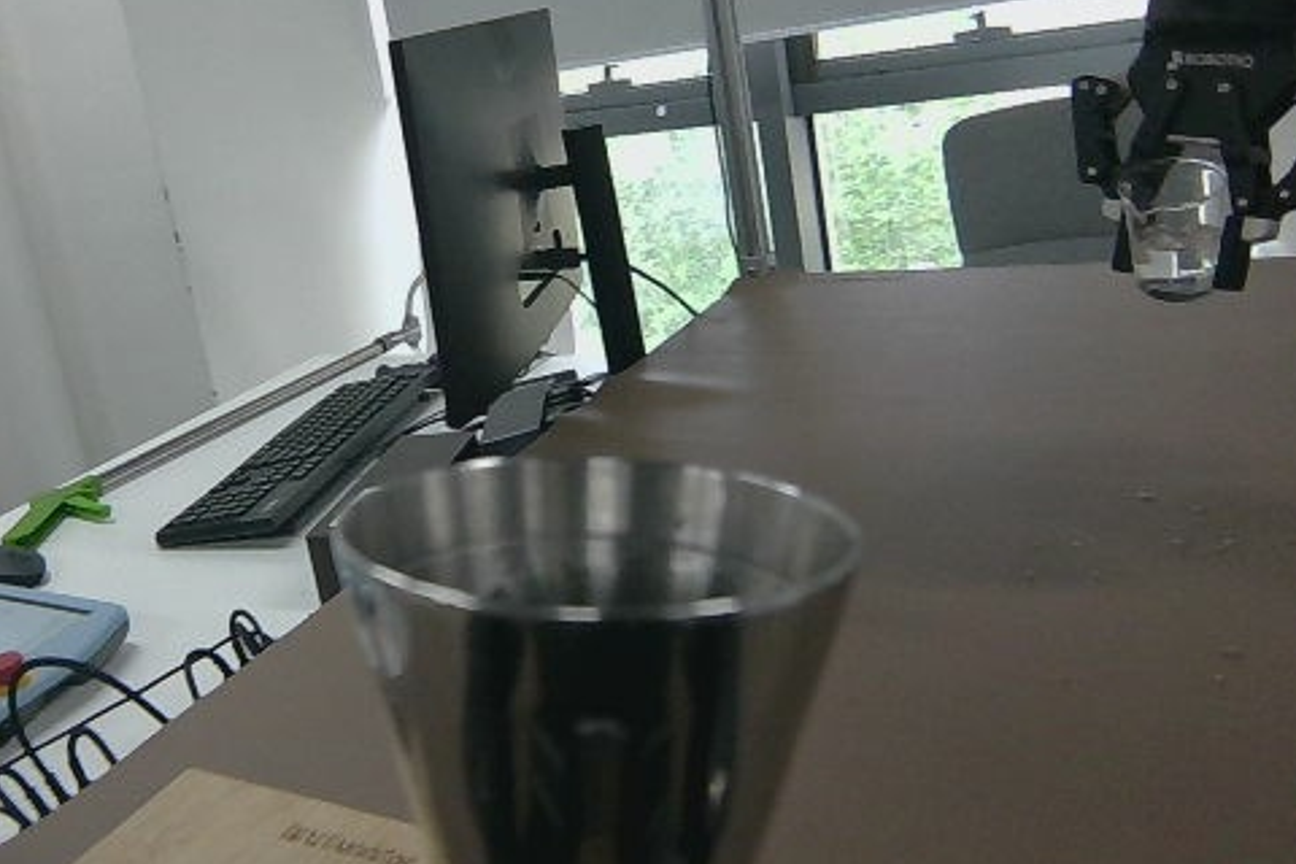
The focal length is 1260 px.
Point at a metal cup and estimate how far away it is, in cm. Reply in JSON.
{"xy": [595, 638], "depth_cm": 9.6}
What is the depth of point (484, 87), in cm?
114.5
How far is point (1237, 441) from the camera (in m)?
0.82
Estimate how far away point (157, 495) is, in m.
1.39
